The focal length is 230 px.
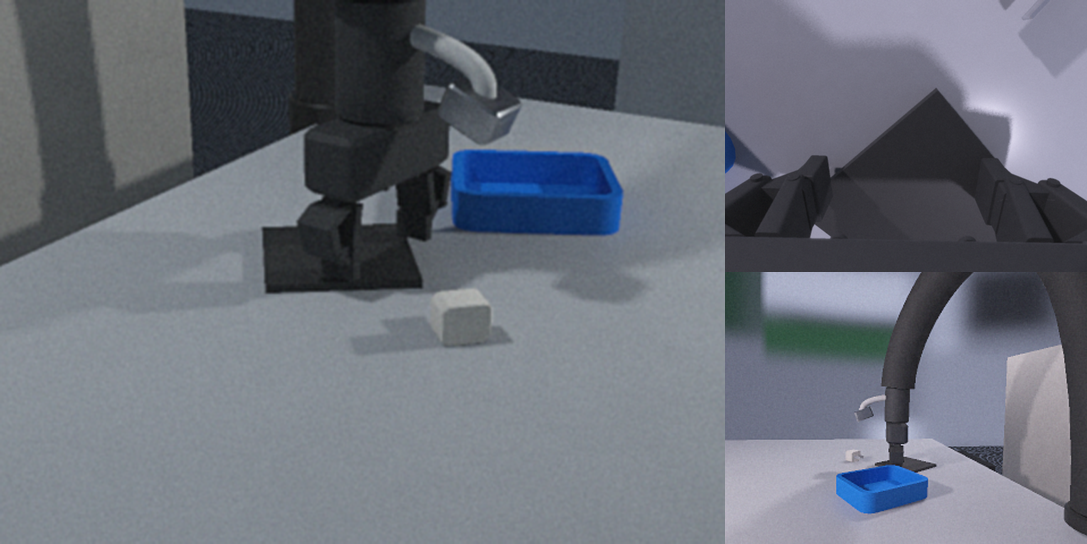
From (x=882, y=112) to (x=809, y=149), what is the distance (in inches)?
1.75

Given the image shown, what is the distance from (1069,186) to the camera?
0.421 ft

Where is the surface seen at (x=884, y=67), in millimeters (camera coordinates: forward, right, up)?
(104, -10, 31)

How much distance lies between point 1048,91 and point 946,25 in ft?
0.186

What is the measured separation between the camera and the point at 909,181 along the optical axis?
0.394 feet

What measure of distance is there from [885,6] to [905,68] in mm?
26

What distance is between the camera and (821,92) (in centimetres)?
10.8

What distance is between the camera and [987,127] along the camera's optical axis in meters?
0.115

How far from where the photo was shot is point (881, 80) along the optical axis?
10.6cm

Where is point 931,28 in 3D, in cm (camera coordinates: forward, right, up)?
(9.7, 1.1, 4.6)

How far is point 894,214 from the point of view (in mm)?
128

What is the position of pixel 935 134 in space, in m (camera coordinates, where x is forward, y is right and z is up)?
(0.110, 0.014, 0.001)

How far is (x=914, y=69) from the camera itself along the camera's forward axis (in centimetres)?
10.4

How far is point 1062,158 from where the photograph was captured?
12.2 centimetres

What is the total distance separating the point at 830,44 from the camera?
0.100 meters
